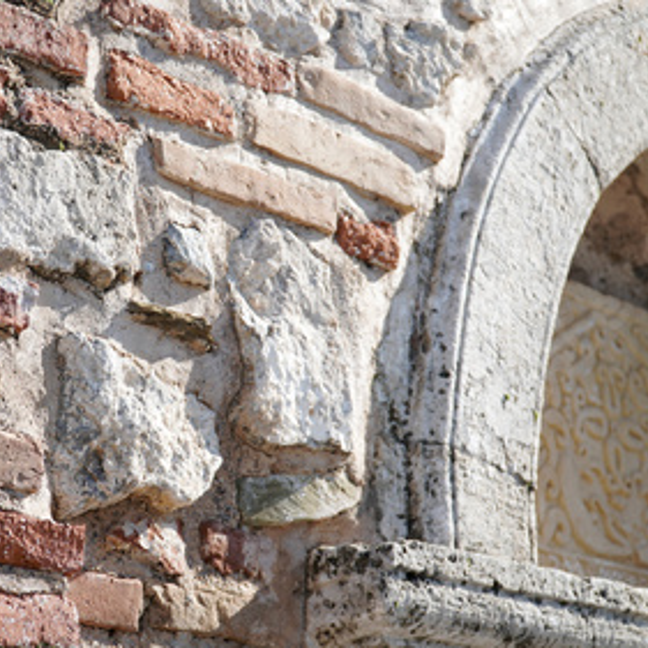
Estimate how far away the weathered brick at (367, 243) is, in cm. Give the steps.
Opposite edges: (334, 235), (400, 249)
Actual span: about 11.8 cm
Span in the image = sqrt((400 - 334)^2 + (249 - 235)^2) = 67 px
Focal length: about 1300 px
Depth = focal length * actual span / span in the image = 1300 * 11.8 / 67 = 229.0 cm
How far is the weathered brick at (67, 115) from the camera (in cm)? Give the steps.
Opposite edges: (17, 101), (122, 146)
Actual span: about 16.4 cm
Span in the image = sqrt((122 - 17)^2 + (146 - 101)^2) = 114 px
Depth = focal length * actual span / span in the image = 1300 * 16.4 / 114 = 187.0 cm
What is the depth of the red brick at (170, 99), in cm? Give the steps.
Opposite edges: (105, 70), (234, 122)
Actual span: about 21.5 cm
Span in the image = sqrt((234 - 105)^2 + (122 - 70)^2) = 139 px
Depth = focal length * actual span / span in the image = 1300 * 21.5 / 139 = 201.1 cm
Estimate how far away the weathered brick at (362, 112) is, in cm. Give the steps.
Opposite edges: (296, 73), (445, 146)
Actual span: about 29.5 cm
Span in the image = sqrt((445 - 296)^2 + (146 - 73)^2) = 166 px
Depth = focal length * actual span / span in the image = 1300 * 29.5 / 166 = 231.0 cm
